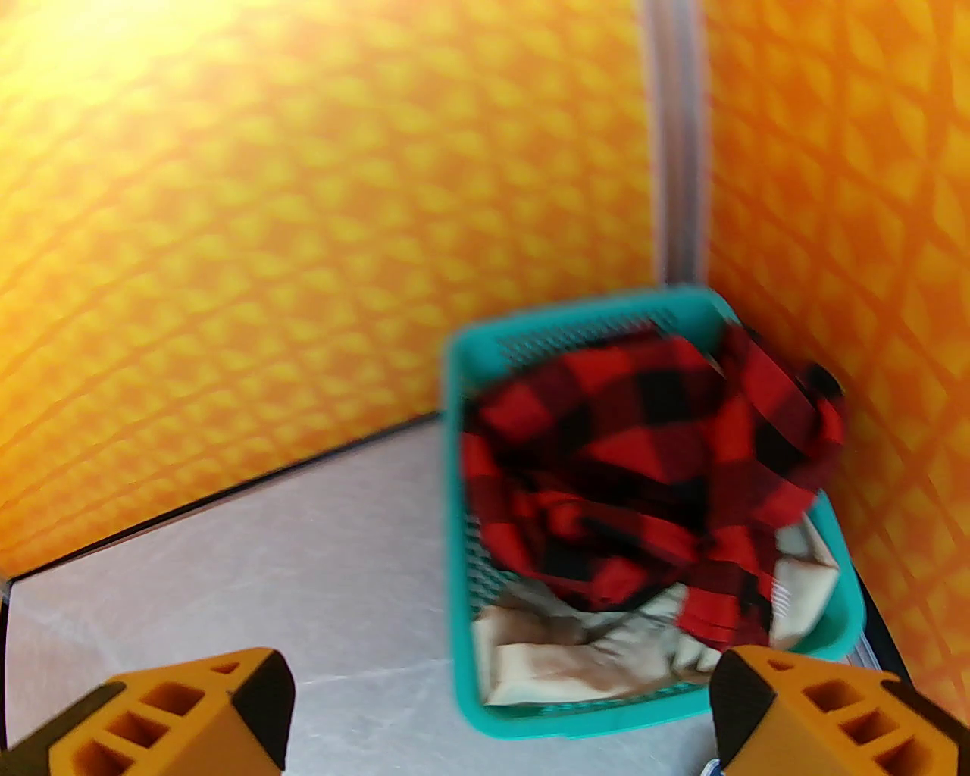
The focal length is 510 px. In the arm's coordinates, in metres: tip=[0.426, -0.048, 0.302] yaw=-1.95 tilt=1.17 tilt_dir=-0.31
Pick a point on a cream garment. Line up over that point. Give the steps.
Cream garment: pixel (577, 651)
Where the gripper would land: (547, 723)
Offset right in the picture ~ 0.019 m
Offset up in the picture ~ 0.045 m
Picture right, in the arm's axes = (cos(yaw), sin(yaw)) = (cos(-1.95), sin(-1.95)) = (-0.370, -0.929)
Picture up, in the arm's axes = (-sin(yaw), cos(yaw)) = (0.929, -0.370)
Move = offset right * picture right + offset up * picture up = 0.019 * (-0.370, -0.929) + 0.045 * (0.929, -0.370) = (0.035, -0.034) m
Goal = tip + move = (0.426, -0.048) + (0.035, -0.034) = (0.461, -0.082) m
Distance to move = sqrt(0.035**2 + (-0.034)**2) = 0.049 m
Lined up before moving (within 0.02 m)? 0.049 >= 0.02, so no
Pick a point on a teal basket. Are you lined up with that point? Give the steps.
Teal basket: pixel (454, 531)
Where the gripper would land: (547, 723)
Offset right in the picture ~ -0.054 m
Offset up in the picture ~ 0.128 m
Picture right, in the arm's axes = (cos(yaw), sin(yaw)) = (cos(-1.95), sin(-1.95)) = (-0.370, -0.929)
Picture up, in the arm's axes = (-sin(yaw), cos(yaw)) = (0.929, -0.370)
Move = offset right * picture right + offset up * picture up = -0.054 * (-0.370, -0.929) + 0.128 * (0.929, -0.370) = (0.139, 0.003) m
Goal = tip + move = (0.426, -0.048) + (0.139, 0.003) = (0.565, -0.045) m
Distance to move = sqrt(0.139**2 + 0.003**2) = 0.139 m
Lined up (within 0.02 m)? 0.139 >= 0.02, so no
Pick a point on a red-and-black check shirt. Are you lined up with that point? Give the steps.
Red-and-black check shirt: pixel (645, 470)
Where the gripper would land: (547, 723)
Offset right in the picture ~ 0.071 m
Offset up in the picture ~ 0.147 m
Picture right, in the arm's axes = (cos(yaw), sin(yaw)) = (cos(-1.95), sin(-1.95)) = (-0.370, -0.929)
Picture up, in the arm's axes = (-sin(yaw), cos(yaw)) = (0.929, -0.370)
Move = offset right * picture right + offset up * picture up = 0.071 * (-0.370, -0.929) + 0.147 * (0.929, -0.370) = (0.110, -0.120) m
Goal = tip + move = (0.426, -0.048) + (0.110, -0.120) = (0.536, -0.168) m
Distance to move = sqrt(0.110**2 + (-0.120)**2) = 0.163 m
Lined up (within 0.02 m)? 0.163 >= 0.02, so no
